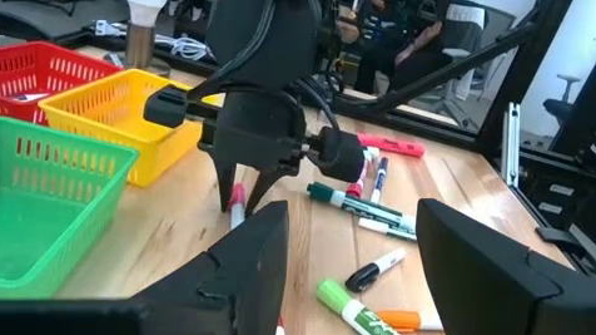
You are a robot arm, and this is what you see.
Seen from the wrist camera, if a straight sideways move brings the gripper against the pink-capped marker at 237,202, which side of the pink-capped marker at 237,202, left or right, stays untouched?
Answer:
Left.
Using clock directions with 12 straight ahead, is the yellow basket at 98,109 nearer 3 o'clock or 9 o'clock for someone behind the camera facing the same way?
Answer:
9 o'clock.
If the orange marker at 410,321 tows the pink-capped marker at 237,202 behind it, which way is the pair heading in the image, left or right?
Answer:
Right.
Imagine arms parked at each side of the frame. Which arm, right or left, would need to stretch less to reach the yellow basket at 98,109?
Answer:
Left.
